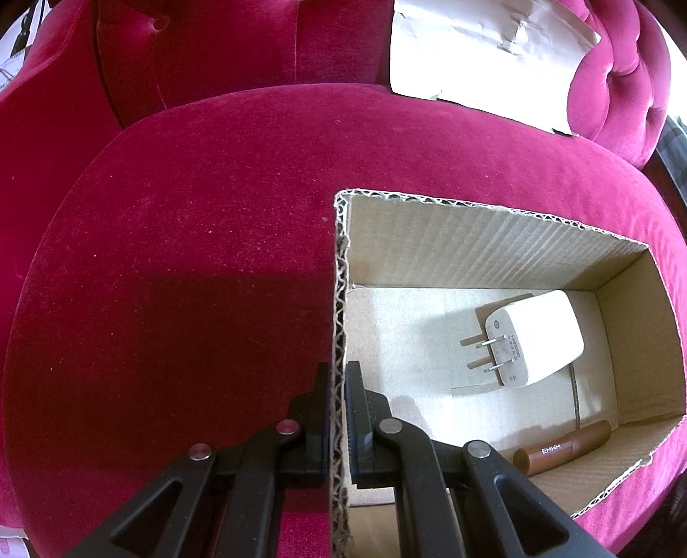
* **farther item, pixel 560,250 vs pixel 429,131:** pixel 429,131
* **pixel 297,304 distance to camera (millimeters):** 156
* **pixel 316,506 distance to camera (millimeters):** 108
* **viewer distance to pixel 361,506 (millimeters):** 112
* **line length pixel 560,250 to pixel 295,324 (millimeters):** 159
